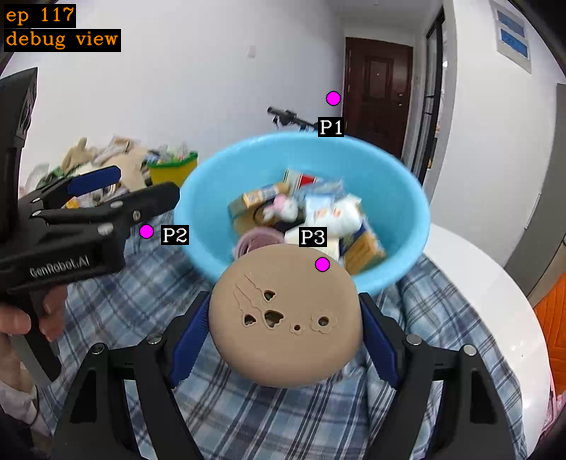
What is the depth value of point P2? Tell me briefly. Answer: Maybe 35.7 cm.
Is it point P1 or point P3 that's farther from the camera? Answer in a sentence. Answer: Point P1, it's more distant.
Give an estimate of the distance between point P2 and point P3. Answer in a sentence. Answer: That's roughly 37.2 cm.
